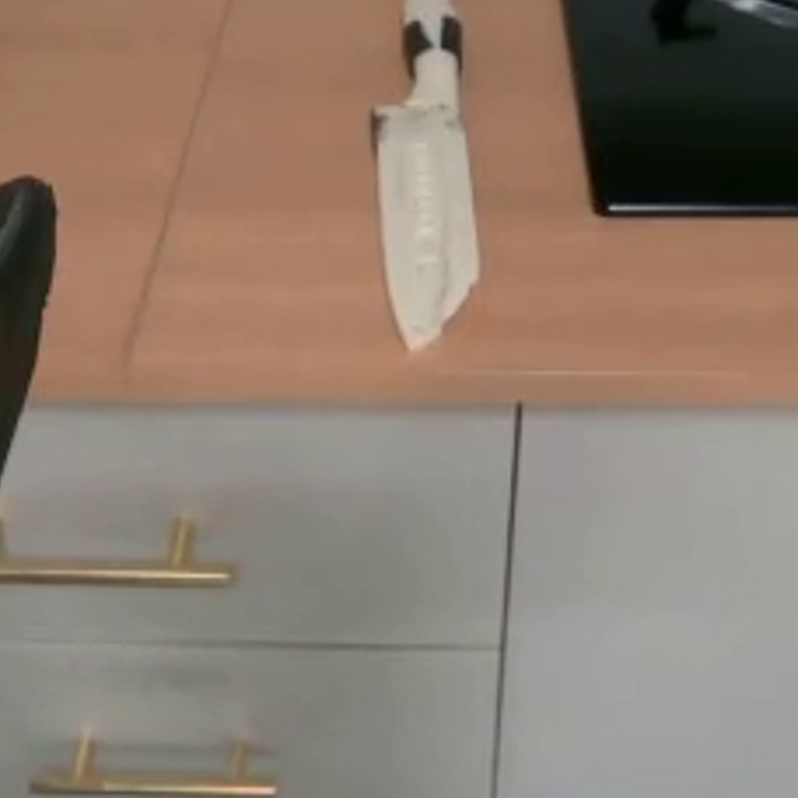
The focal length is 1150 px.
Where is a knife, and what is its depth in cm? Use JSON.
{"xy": [421, 215], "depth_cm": 47.7}
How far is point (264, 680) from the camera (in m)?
0.70
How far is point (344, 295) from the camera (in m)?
0.46
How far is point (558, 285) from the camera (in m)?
0.47
